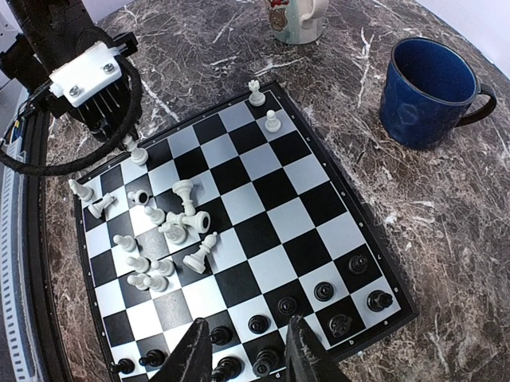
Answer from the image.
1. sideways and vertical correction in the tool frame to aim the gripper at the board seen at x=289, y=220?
right by 3.5 centimeters; down by 3.4 centimeters
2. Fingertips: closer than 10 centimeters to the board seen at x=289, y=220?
no
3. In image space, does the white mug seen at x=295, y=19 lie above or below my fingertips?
above
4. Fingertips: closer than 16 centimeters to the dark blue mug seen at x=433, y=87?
no
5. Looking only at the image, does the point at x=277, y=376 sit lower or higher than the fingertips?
lower
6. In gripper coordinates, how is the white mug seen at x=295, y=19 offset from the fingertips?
right by 5.9 centimeters; up by 15.7 centimeters; forward by 30.2 centimeters
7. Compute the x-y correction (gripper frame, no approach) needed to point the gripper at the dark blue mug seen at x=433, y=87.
right by 19.8 centimeters; up by 8.9 centimeters
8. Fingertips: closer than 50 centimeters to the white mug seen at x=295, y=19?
yes
